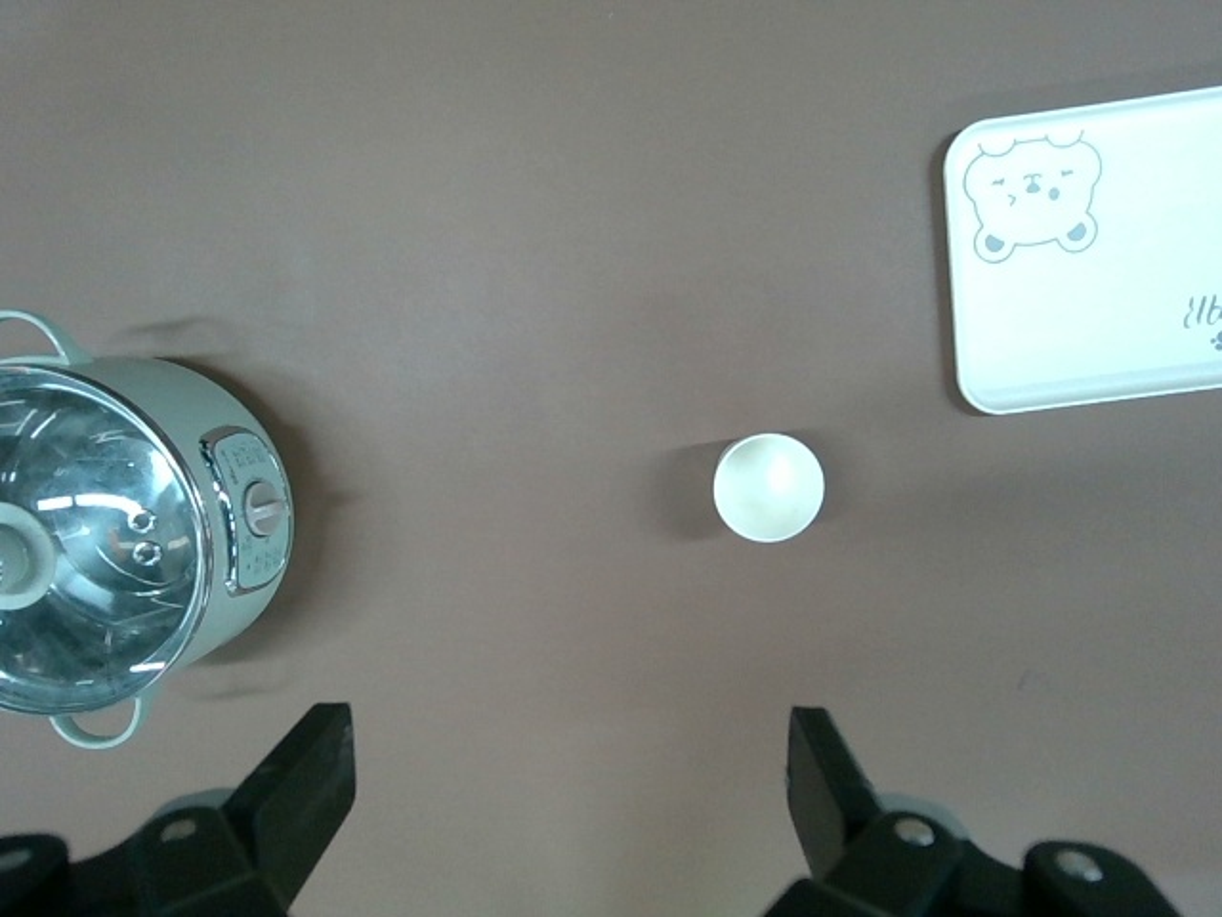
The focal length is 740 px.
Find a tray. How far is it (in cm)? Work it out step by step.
Position in the image: (1083, 211)
Edges: (1080, 108), (1101, 399)
Size in pixels = √((1101 − 1080)² + (399 − 108)²) = 292 px
Real size ≈ 22.1 cm
Depth = focal length × real size ÷ size in pixels = 740 × 22.1 ÷ 292 = 56.0 cm
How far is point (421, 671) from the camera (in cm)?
63.7
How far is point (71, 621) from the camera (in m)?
0.551
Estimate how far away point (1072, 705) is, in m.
0.618
